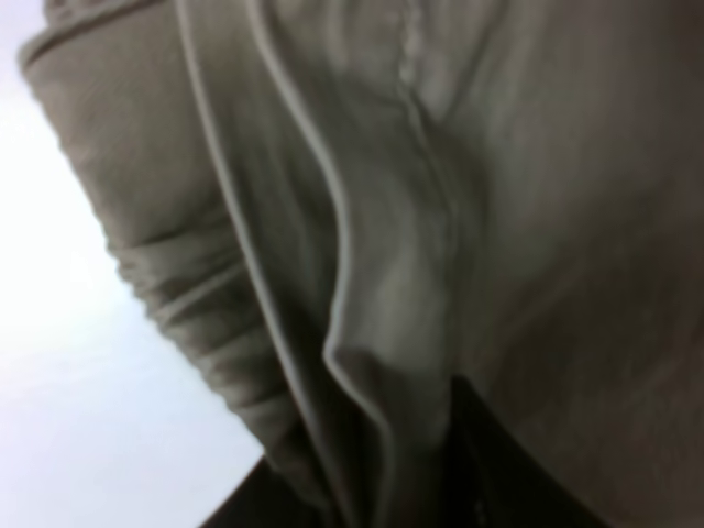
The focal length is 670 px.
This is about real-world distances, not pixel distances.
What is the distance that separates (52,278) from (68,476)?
5.1 centimetres

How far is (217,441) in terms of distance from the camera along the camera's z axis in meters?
0.169

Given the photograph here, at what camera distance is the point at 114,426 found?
0.552 ft

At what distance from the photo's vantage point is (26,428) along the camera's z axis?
167 millimetres

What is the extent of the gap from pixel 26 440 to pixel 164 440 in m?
0.034

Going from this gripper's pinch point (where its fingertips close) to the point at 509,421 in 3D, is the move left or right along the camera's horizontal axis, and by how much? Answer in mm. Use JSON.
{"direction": "right", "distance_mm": 30}

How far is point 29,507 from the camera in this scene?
17.0 centimetres

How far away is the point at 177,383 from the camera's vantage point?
16.5 centimetres

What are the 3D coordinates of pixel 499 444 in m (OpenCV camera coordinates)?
(0.021, 0.026, 0.097)

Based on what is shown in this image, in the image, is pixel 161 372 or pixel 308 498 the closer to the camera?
pixel 308 498

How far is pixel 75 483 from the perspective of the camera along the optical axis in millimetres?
169

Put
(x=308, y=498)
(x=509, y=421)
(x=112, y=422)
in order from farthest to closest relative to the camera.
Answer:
(x=112, y=422)
(x=509, y=421)
(x=308, y=498)

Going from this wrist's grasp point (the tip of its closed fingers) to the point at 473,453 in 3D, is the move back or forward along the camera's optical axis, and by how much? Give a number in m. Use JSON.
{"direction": "back", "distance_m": 0.029}

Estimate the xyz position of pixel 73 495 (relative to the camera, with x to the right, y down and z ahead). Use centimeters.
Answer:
(-7.1, 5.7, 16.9)

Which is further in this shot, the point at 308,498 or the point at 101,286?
the point at 101,286

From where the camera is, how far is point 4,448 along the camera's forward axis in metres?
0.166

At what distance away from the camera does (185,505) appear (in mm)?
172

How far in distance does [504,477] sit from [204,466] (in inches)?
4.03

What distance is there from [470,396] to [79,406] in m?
0.103

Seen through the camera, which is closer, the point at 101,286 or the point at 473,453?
the point at 473,453

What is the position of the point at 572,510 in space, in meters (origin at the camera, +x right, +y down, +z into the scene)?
(0.026, 0.029, 0.081)

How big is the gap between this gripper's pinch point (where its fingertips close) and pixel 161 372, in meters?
0.065

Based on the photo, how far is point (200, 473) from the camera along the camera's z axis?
17.0 cm

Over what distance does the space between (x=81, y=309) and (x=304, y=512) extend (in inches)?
3.78

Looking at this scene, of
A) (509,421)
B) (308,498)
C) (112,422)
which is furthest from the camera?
(112,422)

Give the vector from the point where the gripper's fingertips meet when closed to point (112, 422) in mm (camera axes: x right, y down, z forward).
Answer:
(-64, 9, 44)

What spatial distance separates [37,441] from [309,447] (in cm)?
10.3
